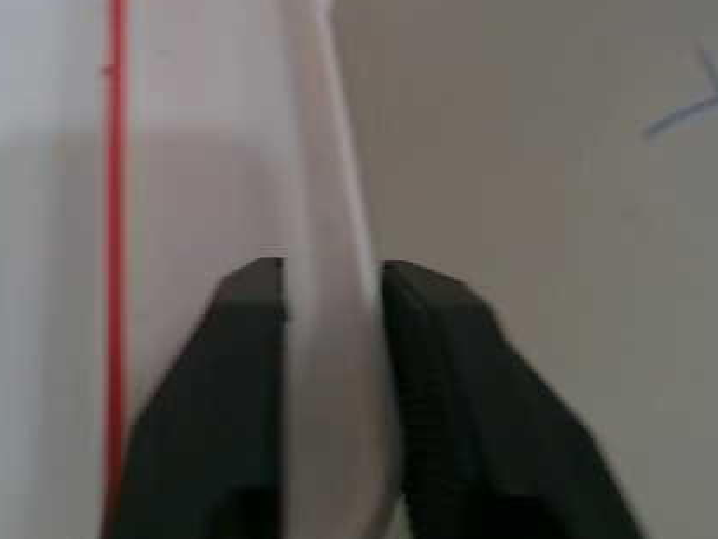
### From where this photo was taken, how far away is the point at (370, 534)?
Approx. 3.2 inches

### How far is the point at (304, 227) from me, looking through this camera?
Approx. 4.5 inches

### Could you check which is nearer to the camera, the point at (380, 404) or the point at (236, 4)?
The point at (380, 404)

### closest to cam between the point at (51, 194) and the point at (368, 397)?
The point at (368, 397)

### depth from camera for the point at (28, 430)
Approx. 3.9 inches

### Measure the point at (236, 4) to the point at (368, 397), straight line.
Approx. 3.5 inches

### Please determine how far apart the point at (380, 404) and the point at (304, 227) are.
Approx. 1.5 inches

